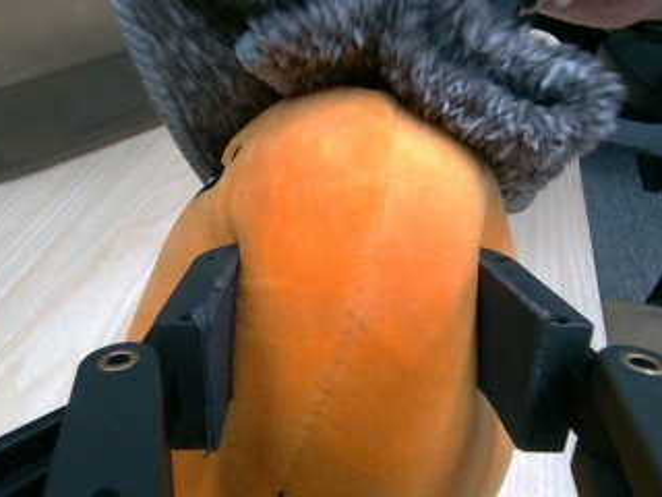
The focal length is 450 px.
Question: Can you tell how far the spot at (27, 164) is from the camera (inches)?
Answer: Its depth is about 10.7 in.

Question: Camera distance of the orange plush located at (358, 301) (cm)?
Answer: About 7.9 cm from the camera.

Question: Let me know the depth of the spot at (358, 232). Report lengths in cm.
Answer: Its depth is about 8.1 cm.

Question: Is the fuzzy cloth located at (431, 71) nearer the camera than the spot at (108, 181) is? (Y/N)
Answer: Y

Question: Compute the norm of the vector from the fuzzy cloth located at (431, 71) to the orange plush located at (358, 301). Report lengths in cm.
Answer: Close to 4.6 cm.

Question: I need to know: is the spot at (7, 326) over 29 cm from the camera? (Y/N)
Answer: N

